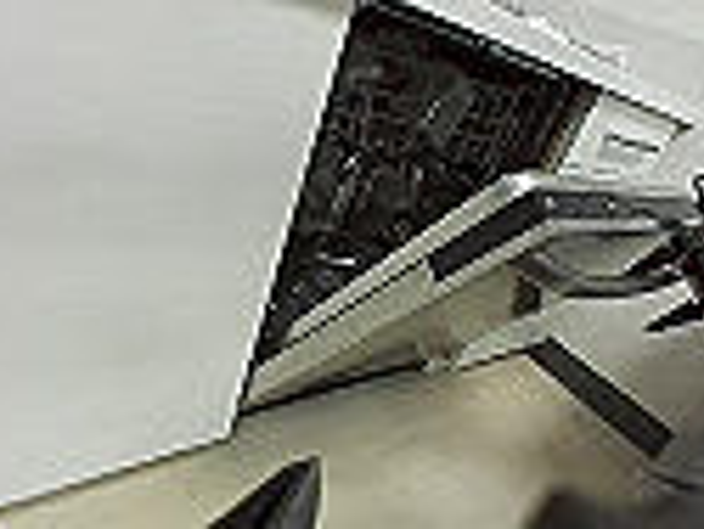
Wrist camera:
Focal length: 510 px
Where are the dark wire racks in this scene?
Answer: The racks are inside the dishwasher, behind its partly open door.
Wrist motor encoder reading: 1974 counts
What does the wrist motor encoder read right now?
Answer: 1974 counts
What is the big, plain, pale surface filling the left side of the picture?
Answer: It looks like a flat white panel, perhaps the side of a cabinet or appliance.
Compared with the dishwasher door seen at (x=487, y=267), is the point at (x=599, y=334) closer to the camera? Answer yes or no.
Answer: No.
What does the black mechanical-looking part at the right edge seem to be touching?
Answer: The handle on the door
